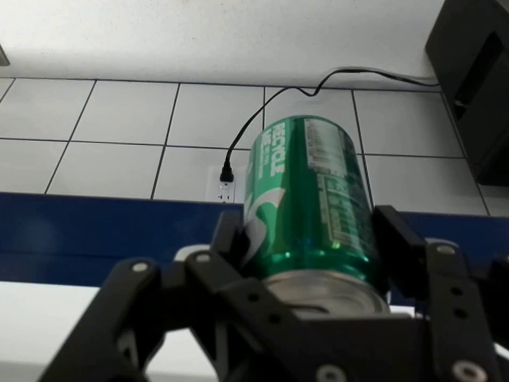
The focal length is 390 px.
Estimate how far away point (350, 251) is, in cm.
13.5
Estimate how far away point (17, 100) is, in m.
0.889
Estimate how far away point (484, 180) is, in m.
0.610
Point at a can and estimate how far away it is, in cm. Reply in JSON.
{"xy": [312, 256], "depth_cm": 13.2}
